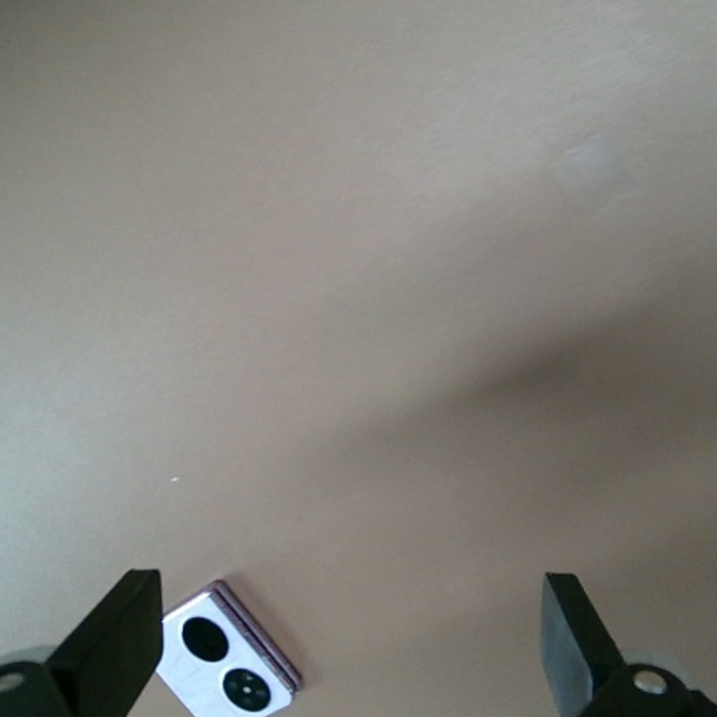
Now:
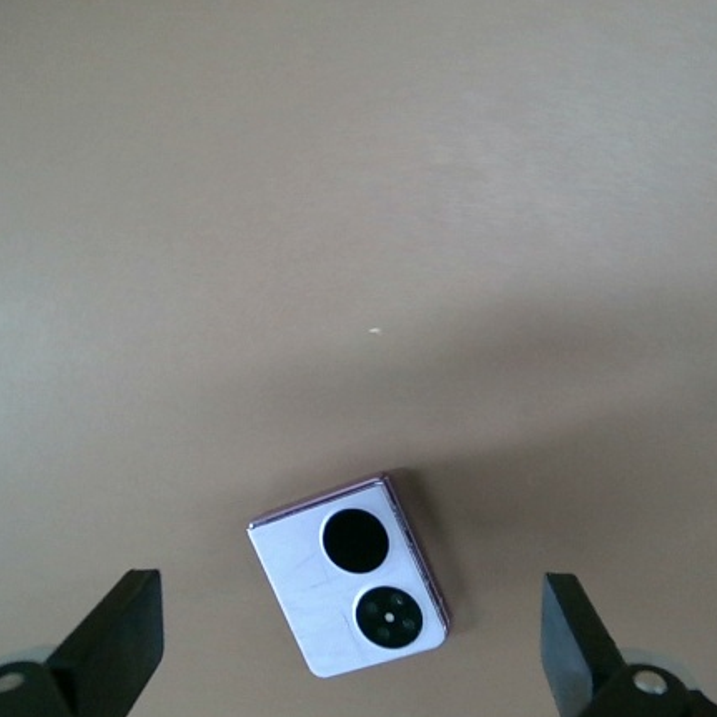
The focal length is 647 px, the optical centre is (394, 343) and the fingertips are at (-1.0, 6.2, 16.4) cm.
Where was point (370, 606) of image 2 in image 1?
[231, 684]
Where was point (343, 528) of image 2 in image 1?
[194, 631]
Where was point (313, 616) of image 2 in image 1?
[199, 696]
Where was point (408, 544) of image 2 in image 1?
[243, 634]
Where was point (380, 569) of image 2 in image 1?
[228, 657]
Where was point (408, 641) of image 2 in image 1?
[265, 705]
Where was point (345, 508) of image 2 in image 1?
[191, 616]
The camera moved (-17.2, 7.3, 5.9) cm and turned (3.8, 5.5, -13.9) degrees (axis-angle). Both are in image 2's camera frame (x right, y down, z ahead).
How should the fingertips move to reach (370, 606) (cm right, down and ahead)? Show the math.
In image 1: (231, 684)
Lens distortion: small
With the camera's turn undone = (231, 684) rotated by (-3.8, -5.5, 13.9) degrees = (67, 693)
Shift in x = 67 - 370 = -303 px
Pixels from centre = 67 - 394 = -327 px
Depth = (focal length * move right - pixels from centre * move ahead) / shift = (647 * (-17.2) - (-327) * 5.9) / (-303) = (-11128.4 - (-1929.3)) / (-303) = -9199.1 / (-303) = 30.4 cm
Right of the camera = (x - centre x) * depth / focal length = (370 - 394) * 30.4 / 647 = -1.1 cm
Down from the camera = (y - centre y) * depth / focal length = (606 - 343) * 30.4 / 647 = 12.4 cm
Offset = (right, down, depth) - fingertips = (-1.1, 12.4, 30.4) - (-1.0, 6.2, 16.4) = (-0.1, 6.2, 14.0) cm
Is that point where the fingertips would close? no
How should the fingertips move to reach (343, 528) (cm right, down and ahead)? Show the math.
In image 1: (194, 631)
Lens distortion: small
With the camera's turn undone = (194, 631) rotated by (-3.8, -5.5, 13.9) degrees = (42, 628)
Shift in x = 42 - 343 = -301 px
Pixels from centre = 42 - 394 = -352 px
Depth = (focal length * move right - pixels from centre * move ahead) / shift = (647 * (-17.2) - (-352) * 5.9) / (-301) = (-11128.4 - (-2076.8)) / (-301) = -9051.6 / (-301) = 30.1 cm
Right of the camera = (x - centre x) * depth / focal length = (343 - 394) * 30.1 / 647 = -2.4 cm
Down from the camera = (y - centre y) * depth / focal length = (528 - 343) * 30.1 / 647 = 8.6 cm
Offset = (right, down, depth) - fingertips = (-2.4, 8.6, 30.1) - (-1.0, 6.2, 16.4) = (-1.4, 2.4, 13.7) cm
Is that point where the fingertips would close? no
